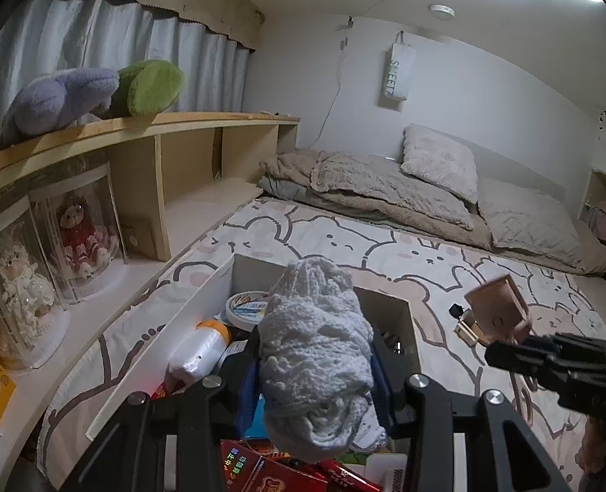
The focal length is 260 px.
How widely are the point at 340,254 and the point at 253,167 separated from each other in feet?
1.938

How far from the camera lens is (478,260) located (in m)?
0.763

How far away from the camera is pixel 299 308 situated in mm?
94

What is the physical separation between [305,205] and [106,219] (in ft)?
2.281

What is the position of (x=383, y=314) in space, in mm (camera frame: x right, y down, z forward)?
(114, 96, 349)

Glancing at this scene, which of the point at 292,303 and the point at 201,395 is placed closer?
the point at 201,395

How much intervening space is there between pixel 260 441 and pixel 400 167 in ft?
3.708

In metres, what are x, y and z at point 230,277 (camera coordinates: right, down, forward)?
(-0.106, 0.045, 0.372)

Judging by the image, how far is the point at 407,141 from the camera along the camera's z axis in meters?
1.077

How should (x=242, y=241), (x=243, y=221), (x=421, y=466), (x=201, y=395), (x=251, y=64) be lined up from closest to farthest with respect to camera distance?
(x=421, y=466) < (x=201, y=395) < (x=242, y=241) < (x=243, y=221) < (x=251, y=64)

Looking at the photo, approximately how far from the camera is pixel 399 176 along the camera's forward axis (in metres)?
0.975

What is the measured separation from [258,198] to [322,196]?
0.238 meters

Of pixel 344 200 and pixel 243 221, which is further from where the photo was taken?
pixel 344 200

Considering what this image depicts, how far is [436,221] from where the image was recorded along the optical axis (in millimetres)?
896

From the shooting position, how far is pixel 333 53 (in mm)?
1061

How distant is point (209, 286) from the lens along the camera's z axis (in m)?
0.304

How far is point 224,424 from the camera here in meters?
0.060
